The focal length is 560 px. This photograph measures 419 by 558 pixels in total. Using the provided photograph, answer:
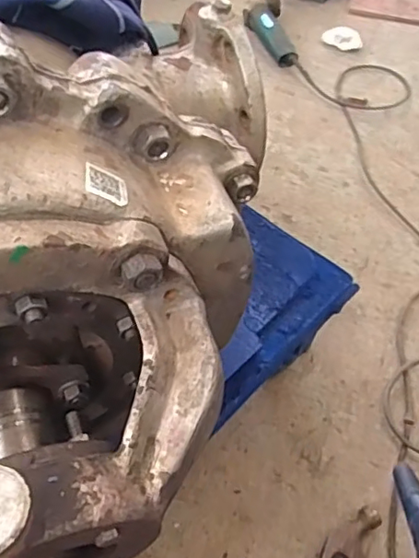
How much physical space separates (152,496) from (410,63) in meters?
1.46

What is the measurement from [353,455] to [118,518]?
2.122 ft

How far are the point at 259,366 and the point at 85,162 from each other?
433 millimetres

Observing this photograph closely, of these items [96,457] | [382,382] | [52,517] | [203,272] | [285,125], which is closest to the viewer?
[52,517]

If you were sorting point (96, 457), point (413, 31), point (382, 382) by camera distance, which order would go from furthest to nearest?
point (413, 31)
point (382, 382)
point (96, 457)

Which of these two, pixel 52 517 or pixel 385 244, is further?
pixel 385 244

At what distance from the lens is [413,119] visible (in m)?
1.35

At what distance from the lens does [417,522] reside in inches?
16.80

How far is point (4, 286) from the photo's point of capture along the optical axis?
326 millimetres

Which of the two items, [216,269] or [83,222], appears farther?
[216,269]

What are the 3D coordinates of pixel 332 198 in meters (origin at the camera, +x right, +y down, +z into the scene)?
(0.259, -0.170, 1.193)

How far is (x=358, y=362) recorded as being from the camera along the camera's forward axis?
985mm

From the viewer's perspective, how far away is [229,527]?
2.674 feet

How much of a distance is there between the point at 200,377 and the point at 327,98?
3.808 ft

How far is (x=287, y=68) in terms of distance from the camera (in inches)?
56.79

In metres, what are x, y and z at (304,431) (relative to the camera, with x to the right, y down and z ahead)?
(0.151, 0.244, 0.907)

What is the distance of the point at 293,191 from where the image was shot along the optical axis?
1.20 meters

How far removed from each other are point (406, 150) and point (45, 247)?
3.772ft

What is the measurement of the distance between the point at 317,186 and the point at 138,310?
2.949ft

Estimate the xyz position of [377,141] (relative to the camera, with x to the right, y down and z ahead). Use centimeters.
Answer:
(38.4, -31.6, 130.4)

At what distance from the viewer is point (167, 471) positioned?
14.59 inches

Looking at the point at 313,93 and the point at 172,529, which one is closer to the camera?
the point at 172,529

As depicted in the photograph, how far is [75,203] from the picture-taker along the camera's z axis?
33.4cm
